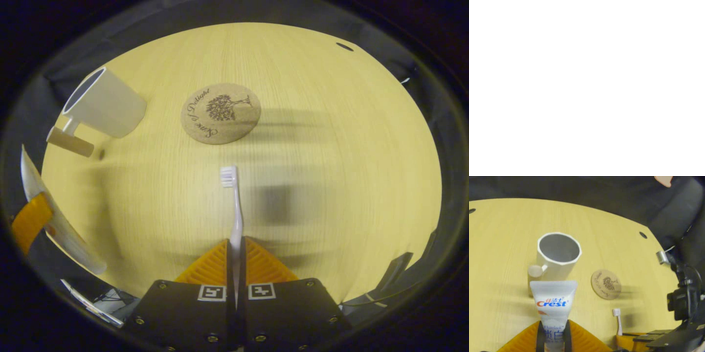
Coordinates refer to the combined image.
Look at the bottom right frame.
[request] How far are the point at (x=600, y=251) and the black cloth wall located at (x=522, y=181) from each other? A rough figure will do.
[reply] Approximately 60 centimetres
[request] Is the point at (x=600, y=251) more distant from the camera than 100 centimetres?
[reply] No
[request] The point at (x=524, y=202): more than 26 centimetres from the lens or not?
[reply] Yes
[request] Which object lies further away from the lens, the point at (x=623, y=241) or the point at (x=521, y=307)?
[reply] The point at (x=623, y=241)
[request] distance camera the black cloth wall located at (x=522, y=181)
A rough figure will do.
[reply] Approximately 46 centimetres
